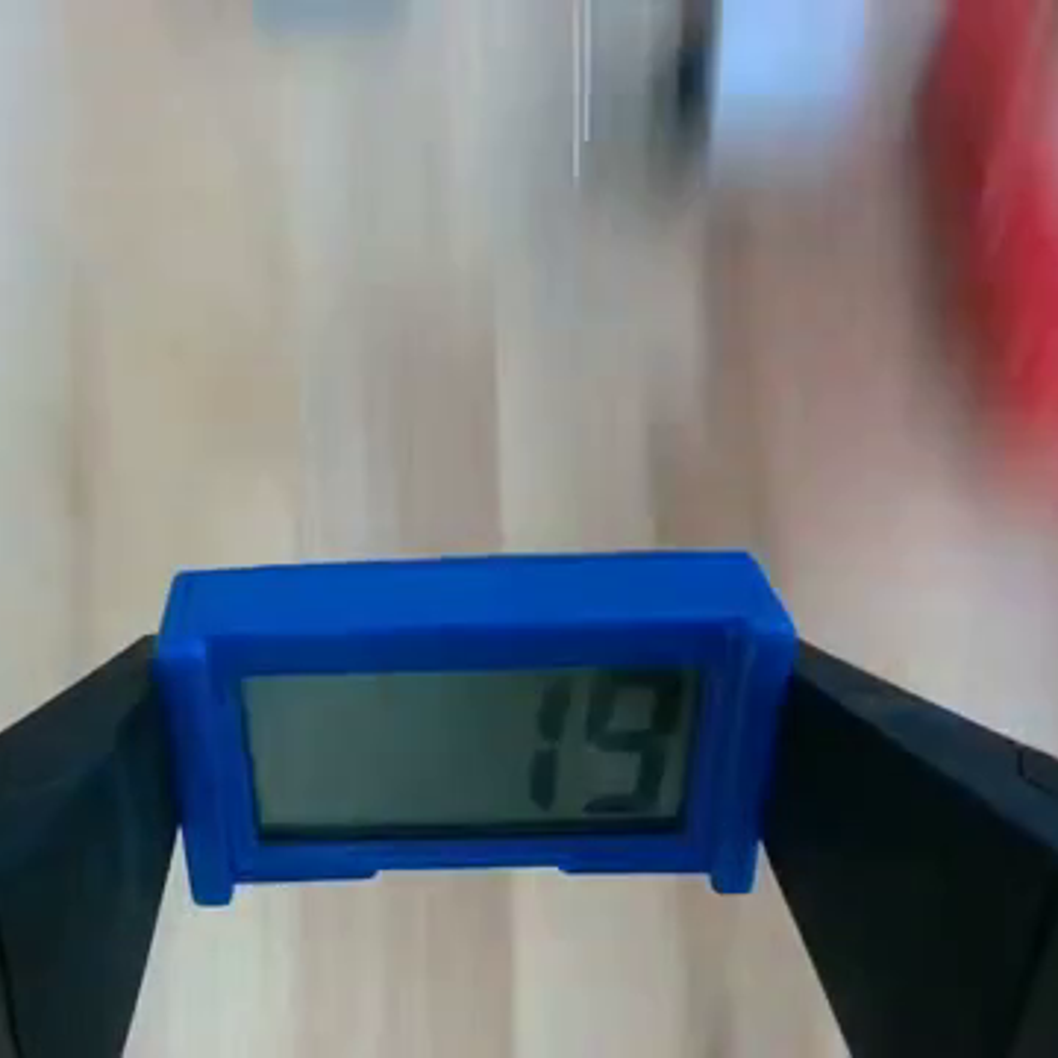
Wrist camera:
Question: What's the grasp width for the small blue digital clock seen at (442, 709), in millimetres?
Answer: about 32 mm

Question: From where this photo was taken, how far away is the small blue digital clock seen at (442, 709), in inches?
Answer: about 4 in

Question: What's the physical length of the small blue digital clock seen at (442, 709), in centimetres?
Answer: about 6 cm

